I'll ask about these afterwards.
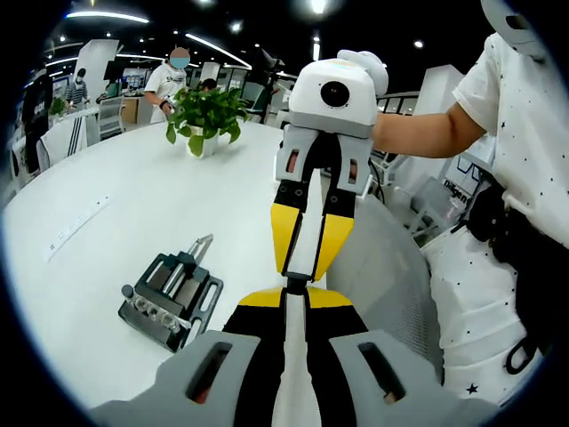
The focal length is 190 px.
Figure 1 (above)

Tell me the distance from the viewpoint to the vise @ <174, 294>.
8.4 inches
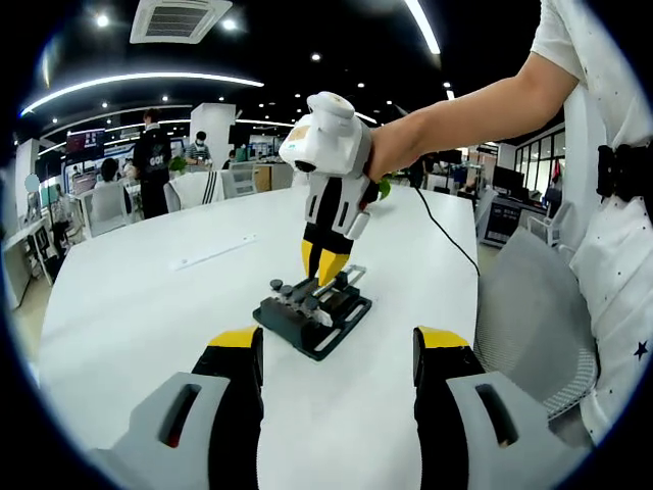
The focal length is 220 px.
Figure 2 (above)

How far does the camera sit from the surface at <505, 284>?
12.2 inches
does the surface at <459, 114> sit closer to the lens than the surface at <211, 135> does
yes
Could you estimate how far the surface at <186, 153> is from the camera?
127.0 inches
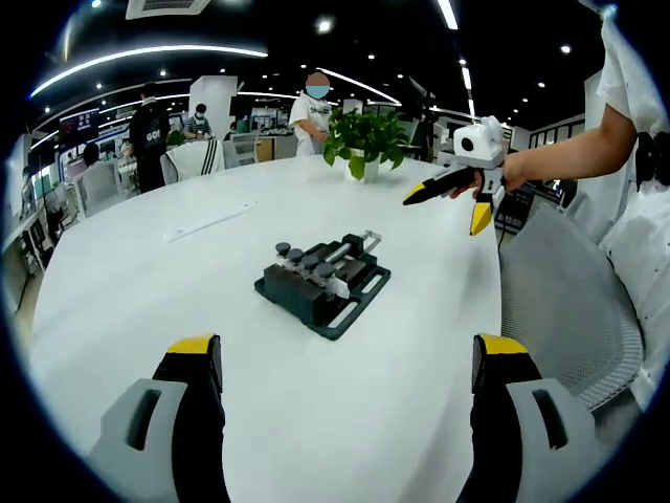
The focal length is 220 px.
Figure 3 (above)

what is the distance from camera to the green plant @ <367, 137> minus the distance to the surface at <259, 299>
18.2 inches
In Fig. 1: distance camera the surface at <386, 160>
107.4 inches
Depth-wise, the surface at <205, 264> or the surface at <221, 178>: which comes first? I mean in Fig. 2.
the surface at <205, 264>
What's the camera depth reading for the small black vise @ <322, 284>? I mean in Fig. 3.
9.2 inches
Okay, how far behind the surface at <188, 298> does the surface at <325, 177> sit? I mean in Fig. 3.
25.1 inches
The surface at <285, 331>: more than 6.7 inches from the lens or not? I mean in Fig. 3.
yes
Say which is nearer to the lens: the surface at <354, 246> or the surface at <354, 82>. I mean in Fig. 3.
the surface at <354, 246>
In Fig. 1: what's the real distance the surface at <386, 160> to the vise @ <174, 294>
124.9 inches
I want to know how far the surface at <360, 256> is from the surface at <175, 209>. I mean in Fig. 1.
17.2 inches
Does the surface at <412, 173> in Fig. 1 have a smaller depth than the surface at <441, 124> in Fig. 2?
no
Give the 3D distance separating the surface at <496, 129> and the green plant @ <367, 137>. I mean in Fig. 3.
21.7 inches
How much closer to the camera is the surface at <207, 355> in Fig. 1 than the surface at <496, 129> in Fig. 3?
7.8 inches
